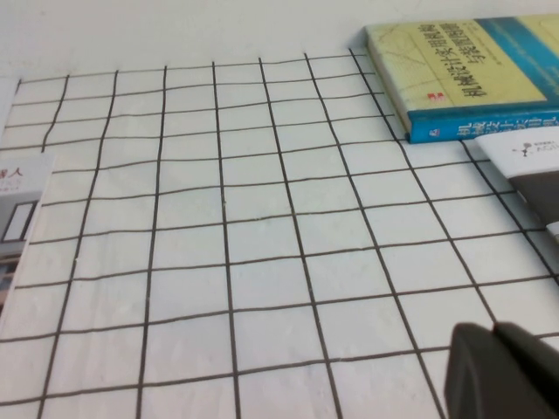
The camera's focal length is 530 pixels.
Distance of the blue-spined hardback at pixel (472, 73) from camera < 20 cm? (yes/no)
No
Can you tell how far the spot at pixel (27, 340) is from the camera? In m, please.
0.293
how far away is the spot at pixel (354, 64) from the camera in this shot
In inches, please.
21.0
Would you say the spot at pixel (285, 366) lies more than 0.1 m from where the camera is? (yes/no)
Yes
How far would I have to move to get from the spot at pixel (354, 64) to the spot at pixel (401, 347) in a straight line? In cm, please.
33.5
